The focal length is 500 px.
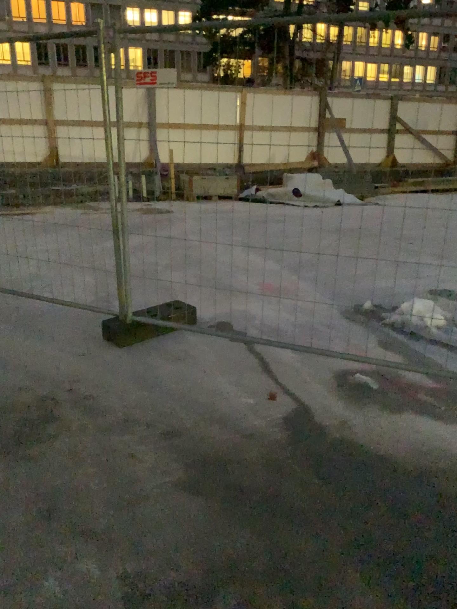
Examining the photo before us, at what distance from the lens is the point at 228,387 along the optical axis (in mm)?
2902

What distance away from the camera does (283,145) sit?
276cm

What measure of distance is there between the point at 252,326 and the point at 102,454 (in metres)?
1.40

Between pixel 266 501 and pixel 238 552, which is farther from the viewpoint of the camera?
pixel 266 501

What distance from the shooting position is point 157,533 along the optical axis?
73.4 inches

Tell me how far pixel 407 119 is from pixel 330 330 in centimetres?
152

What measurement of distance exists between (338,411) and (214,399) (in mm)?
670

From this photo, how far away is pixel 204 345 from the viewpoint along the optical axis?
345cm

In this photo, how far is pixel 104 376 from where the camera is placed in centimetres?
301

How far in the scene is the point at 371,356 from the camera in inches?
123

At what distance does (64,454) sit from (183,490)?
60cm

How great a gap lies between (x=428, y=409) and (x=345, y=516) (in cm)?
101

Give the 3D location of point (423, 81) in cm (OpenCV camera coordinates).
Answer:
(94, -104, 242)

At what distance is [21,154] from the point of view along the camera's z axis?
3549mm

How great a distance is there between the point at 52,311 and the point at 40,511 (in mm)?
2278

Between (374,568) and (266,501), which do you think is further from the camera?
(266,501)

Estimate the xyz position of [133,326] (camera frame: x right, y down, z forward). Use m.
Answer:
(-0.67, 0.20, 3.58)

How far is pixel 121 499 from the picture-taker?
6.64ft

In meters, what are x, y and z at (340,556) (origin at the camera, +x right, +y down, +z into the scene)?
(0.40, 0.91, 1.78)

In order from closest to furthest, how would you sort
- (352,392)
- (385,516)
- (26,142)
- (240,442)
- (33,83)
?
(385,516) < (240,442) < (352,392) < (33,83) < (26,142)

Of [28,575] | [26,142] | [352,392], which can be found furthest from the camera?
[26,142]

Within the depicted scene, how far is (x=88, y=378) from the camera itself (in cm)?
297

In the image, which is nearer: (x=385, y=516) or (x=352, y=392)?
(x=385, y=516)
